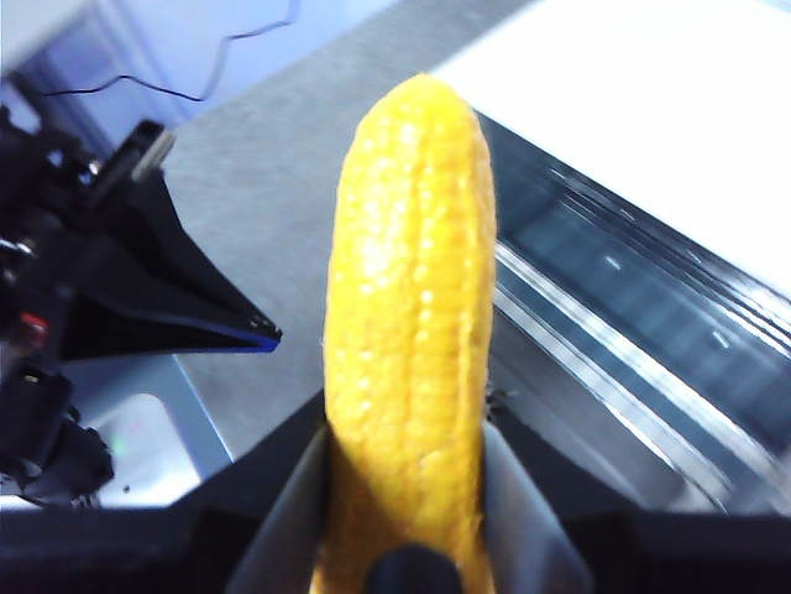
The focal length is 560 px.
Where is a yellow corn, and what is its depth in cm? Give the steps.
Position in the image: (413, 286)
Edge pixels: (324, 333), (489, 334)
Apparent size = sqrt((489 - 324)^2 + (334 - 333)^2) = 165 px
Physical size ≈ 3.1 cm
Depth = focal length * physical size / apparent size = 560 * 3.1 / 165 = 10.5 cm
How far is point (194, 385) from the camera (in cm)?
51.0
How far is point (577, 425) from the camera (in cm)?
43.0
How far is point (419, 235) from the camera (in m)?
0.098
